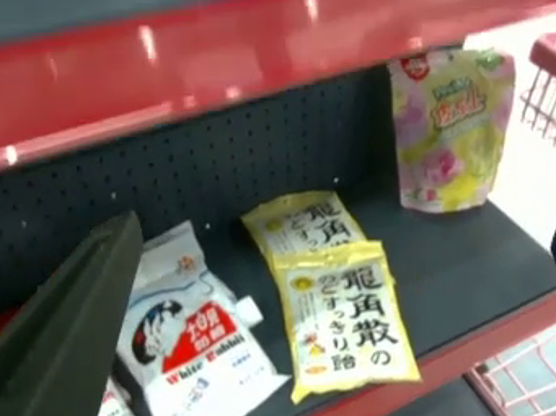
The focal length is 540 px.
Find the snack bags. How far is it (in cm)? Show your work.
Pixel: (336, 315)
Opposite edges: (287, 328), (396, 309)
Span in the image = √((396 - 287)² + (328 - 309)²) = 111 px
Real span ≈ 12.3 cm
Distance = focal length · real span / span in the image = 540 · 12.3 / 111 = 59.8 cm
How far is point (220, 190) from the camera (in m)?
0.683
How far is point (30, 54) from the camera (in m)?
0.199
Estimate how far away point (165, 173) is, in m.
0.628
